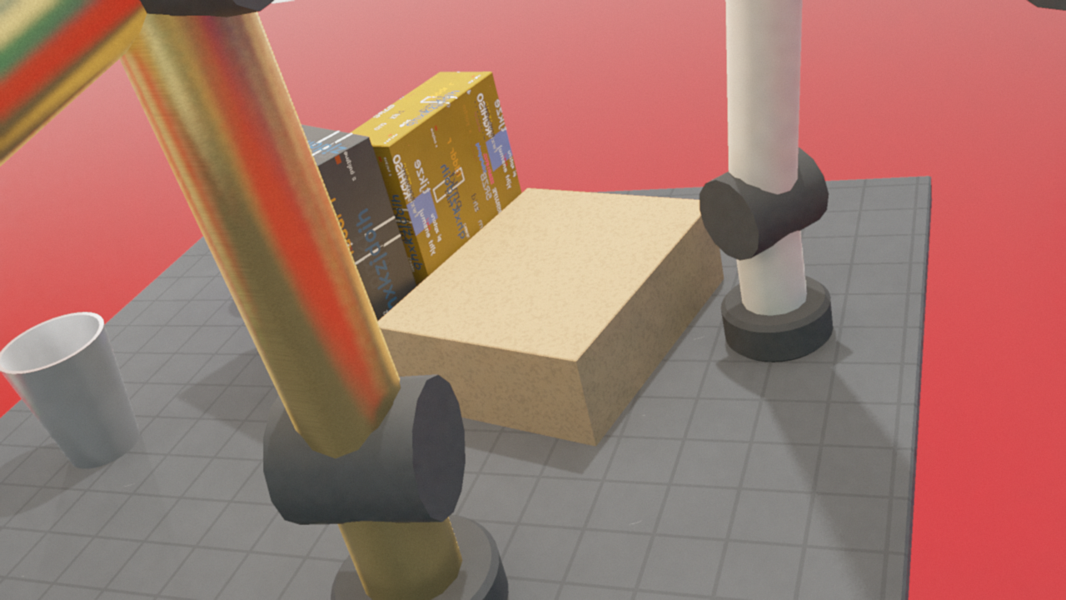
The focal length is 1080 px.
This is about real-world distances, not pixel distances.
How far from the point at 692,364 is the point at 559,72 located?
3.302 meters

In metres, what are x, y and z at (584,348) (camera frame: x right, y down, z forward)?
(0.037, 0.035, 0.774)

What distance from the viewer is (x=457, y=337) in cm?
82.5

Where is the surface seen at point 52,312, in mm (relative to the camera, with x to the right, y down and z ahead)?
(-1426, 38, 3194)

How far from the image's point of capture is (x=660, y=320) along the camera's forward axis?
869mm

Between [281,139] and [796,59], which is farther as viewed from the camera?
[796,59]

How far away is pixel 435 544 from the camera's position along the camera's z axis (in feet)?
2.124

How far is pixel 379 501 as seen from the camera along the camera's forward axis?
0.595 metres

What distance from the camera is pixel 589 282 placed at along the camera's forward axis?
853 millimetres

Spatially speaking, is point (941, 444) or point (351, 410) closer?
point (351, 410)

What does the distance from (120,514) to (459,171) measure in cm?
39.7

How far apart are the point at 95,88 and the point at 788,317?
5192 millimetres

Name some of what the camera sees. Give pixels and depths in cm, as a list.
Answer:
- box (559, 309): 82.8 cm

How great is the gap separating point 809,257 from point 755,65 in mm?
291

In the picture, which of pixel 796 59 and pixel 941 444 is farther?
pixel 941 444

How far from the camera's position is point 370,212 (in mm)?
866

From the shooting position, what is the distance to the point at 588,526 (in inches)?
28.87

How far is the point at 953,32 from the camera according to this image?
354.0cm
